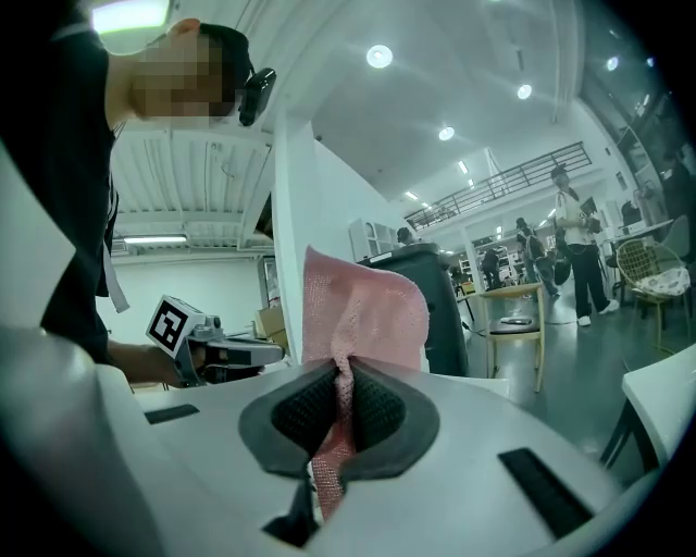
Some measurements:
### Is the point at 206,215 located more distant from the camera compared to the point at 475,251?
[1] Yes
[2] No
[2] No

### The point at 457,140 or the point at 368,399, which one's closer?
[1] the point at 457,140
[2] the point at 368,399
[2] the point at 368,399

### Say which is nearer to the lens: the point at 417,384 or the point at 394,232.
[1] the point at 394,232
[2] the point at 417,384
[2] the point at 417,384

